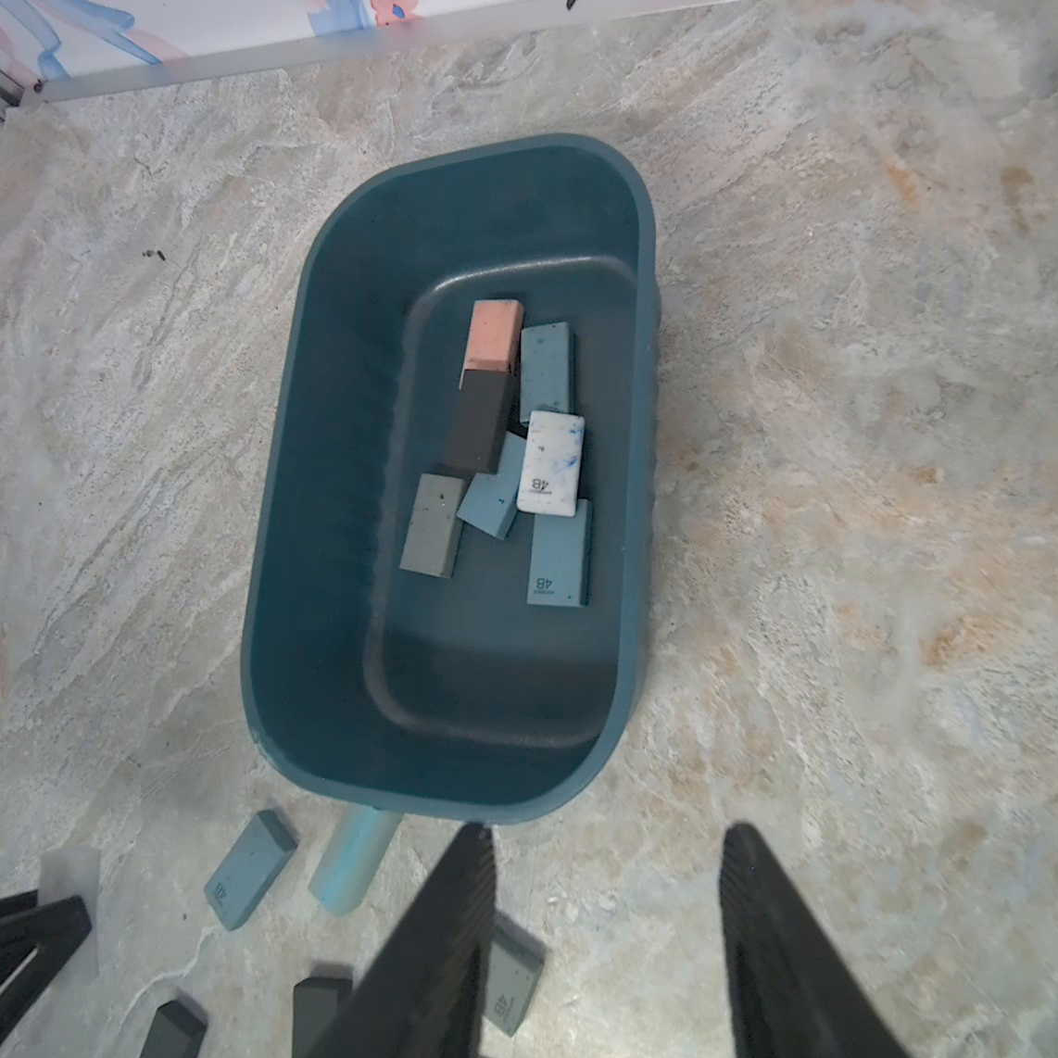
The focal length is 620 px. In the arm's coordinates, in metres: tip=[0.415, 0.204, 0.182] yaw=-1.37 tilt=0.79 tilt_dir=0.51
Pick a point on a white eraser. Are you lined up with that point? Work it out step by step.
White eraser: at (556, 432)
Spot straight below the gripper: (740, 757)
Gap right in the picture ≈ -0.072 m
Gap up in the picture ≈ 0.127 m
Picture right, in the arm's axes = (cos(yaw), sin(yaw)) = (cos(-1.37), sin(-1.37)) = (0.199, -0.980)
Picture up, in the arm's axes = (-sin(yaw), cos(yaw)) = (0.980, 0.199)
Move = gap right * picture right + gap up * picture up = -0.072 * (0.199, -0.980) + 0.127 * (0.980, 0.199) = (0.110, 0.096) m
Target = tip + move = (0.415, 0.204) + (0.110, 0.096) = (0.525, 0.300) m
Distance to move = sqrt(0.110^2 + 0.096^2) = 0.146 m
Lined up (within 0.02 m)? 0.146 >= 0.02, so no
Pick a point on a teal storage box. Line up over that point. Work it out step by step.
Teal storage box: at (439, 699)
Spot straight below the gripper: (740, 757)
Gap right in the picture ≈ -0.135 m
Gap up in the picture ≈ 0.020 m
Picture right, in the arm's axes = (cos(yaw), sin(yaw)) = (cos(-1.37), sin(-1.37)) = (0.199, -0.980)
Picture up, in the arm's axes = (-sin(yaw), cos(yaw)) = (0.980, 0.199)
Move = gap right * picture right + gap up * picture up = -0.135 * (0.199, -0.980) + 0.020 * (0.980, 0.199) = (-0.007, 0.136) m
Target = tip + move = (0.415, 0.204) + (-0.007, 0.136) = (0.408, 0.340) m
Distance to move = sqrt((-0.007)^2 + 0.136^2) = 0.136 m
Lined up before moving (within 0.02 m)? 0.136 >= 0.02, so no
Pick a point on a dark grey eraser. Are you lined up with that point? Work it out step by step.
Dark grey eraser: at (321, 992)
Spot straight below the gripper: (740, 757)
Gap right in the picture ≈ -0.183 m
Gap up in the picture ≈ -0.094 m
Picture right, in the arm's axes = (cos(yaw), sin(yaw)) = (cos(-1.37), sin(-1.37)) = (0.199, -0.980)
Picture up, in the arm's axes = (-sin(yaw), cos(yaw)) = (0.980, 0.199)
Move = gap right * picture right + gap up * picture up = -0.183 * (0.199, -0.980) + (-0.094) * (0.980, 0.199) = (-0.129, 0.161) m
Target = tip + move = (0.415, 0.204) + (-0.129, 0.161) = (0.286, 0.365) m
Distance to move = sqrt((-0.129)^2 + 0.161^2) = 0.206 m
Lined up (within 0.02 m)? 0.206 >= 0.02, so no
